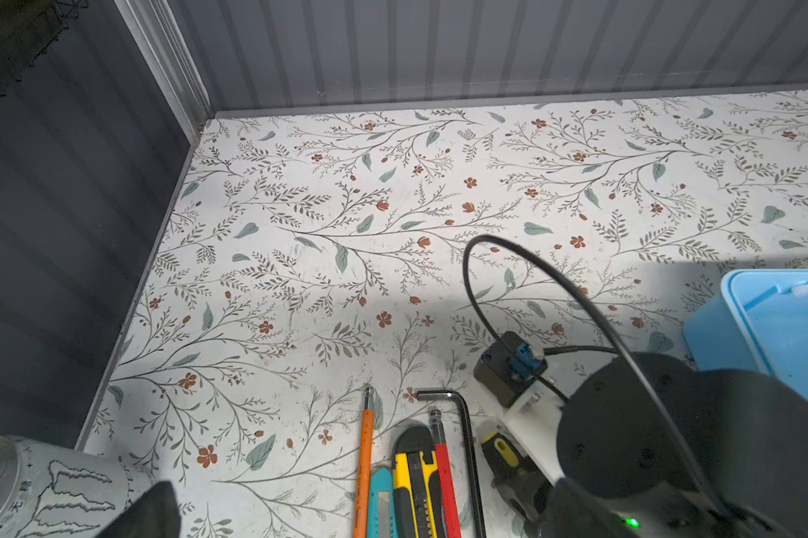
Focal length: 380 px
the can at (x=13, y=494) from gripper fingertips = 8.9 inches
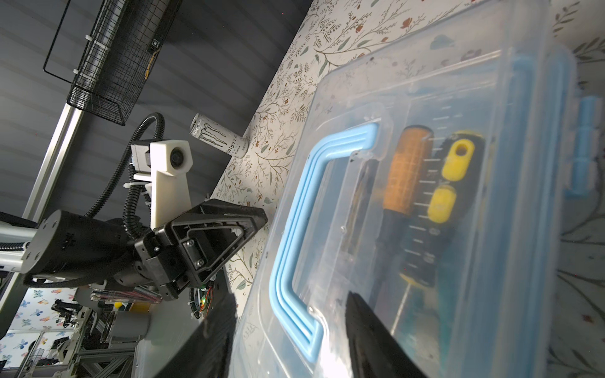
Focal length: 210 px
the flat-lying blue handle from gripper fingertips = 4.1 inches
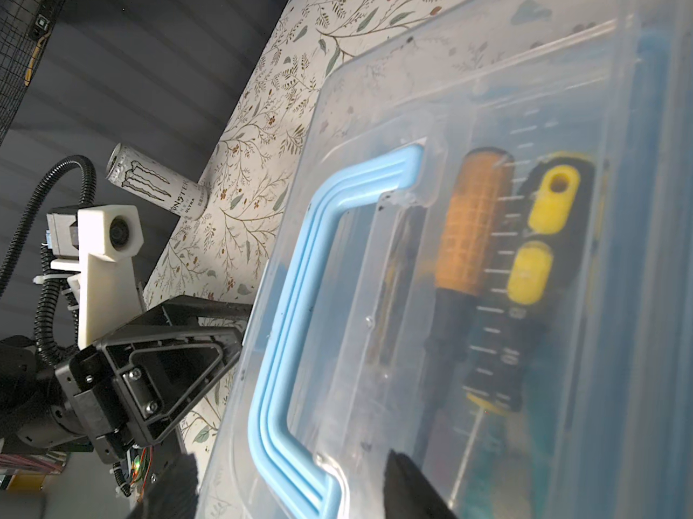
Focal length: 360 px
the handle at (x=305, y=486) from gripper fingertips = 1.9 inches
